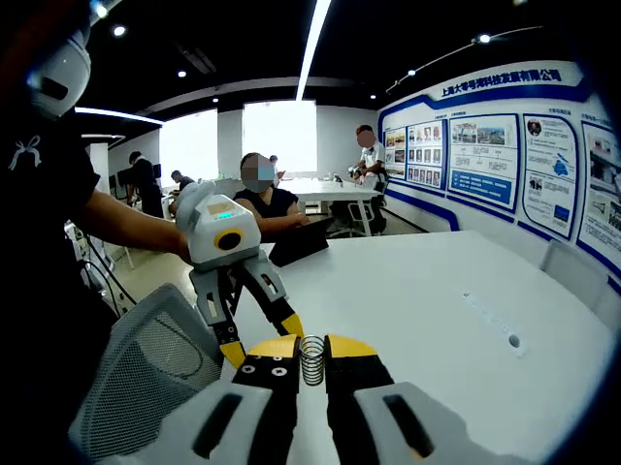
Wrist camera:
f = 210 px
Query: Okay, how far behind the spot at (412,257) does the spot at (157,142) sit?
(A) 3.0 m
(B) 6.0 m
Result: (A)
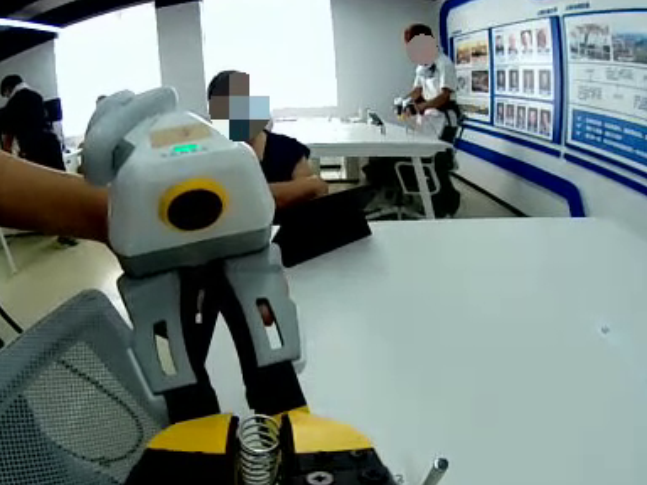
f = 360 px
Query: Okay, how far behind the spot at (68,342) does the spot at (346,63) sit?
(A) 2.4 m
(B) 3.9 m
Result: (B)
